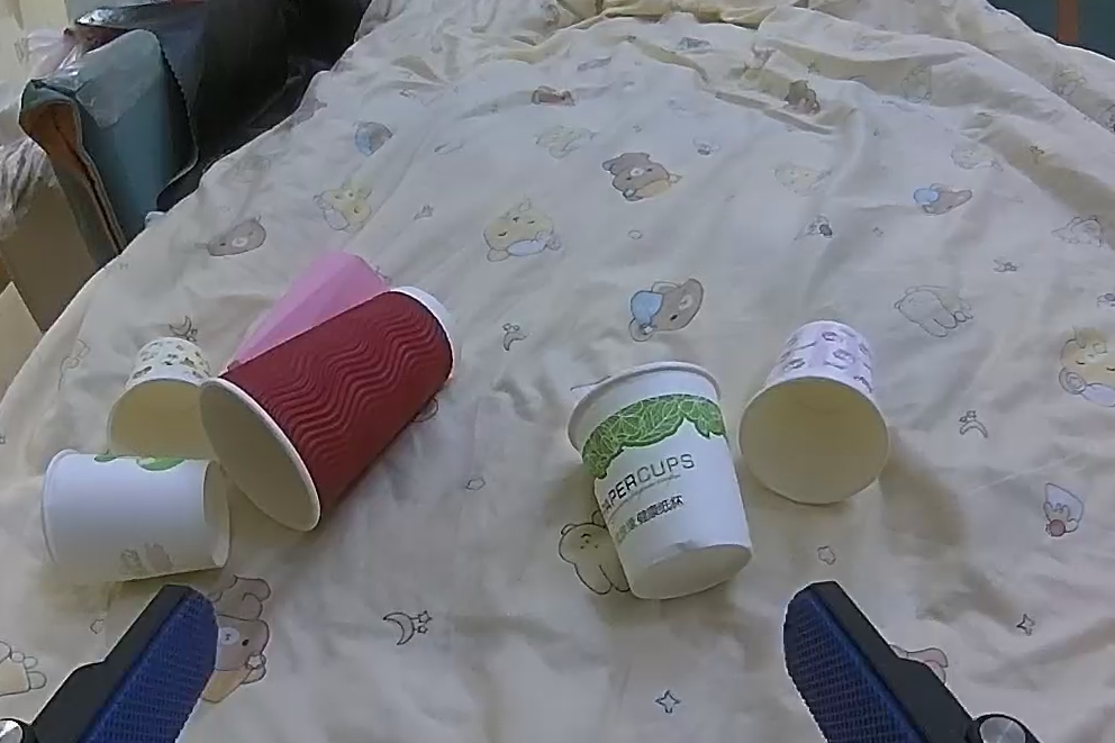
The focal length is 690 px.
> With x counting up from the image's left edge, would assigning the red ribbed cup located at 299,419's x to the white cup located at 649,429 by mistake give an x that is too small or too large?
too small
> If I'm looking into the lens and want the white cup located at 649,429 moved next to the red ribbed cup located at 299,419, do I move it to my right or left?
right
